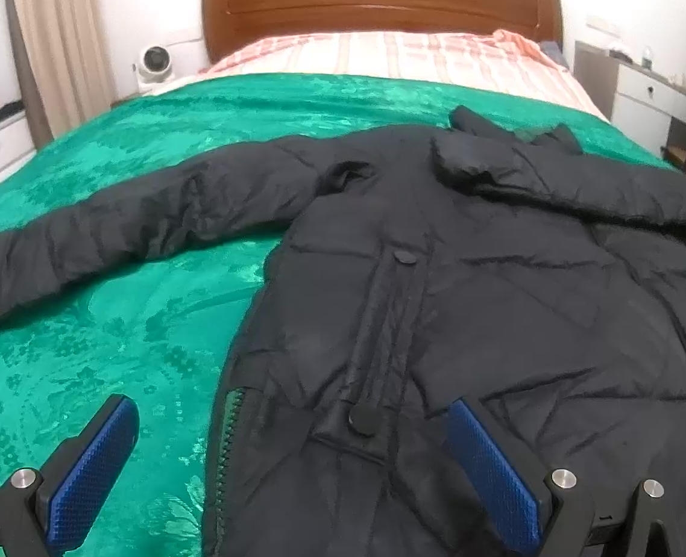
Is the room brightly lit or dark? The room is brightly lit.
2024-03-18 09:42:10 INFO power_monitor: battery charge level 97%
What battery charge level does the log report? 97%
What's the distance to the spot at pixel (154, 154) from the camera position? about 45.4 centimetres
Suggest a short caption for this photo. Dark padded jacket laid on a bed
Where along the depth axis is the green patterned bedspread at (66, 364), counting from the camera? about 17.4 centimetres
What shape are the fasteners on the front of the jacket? Round
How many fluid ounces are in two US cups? Two US cups hold 16 US fluid ounces.
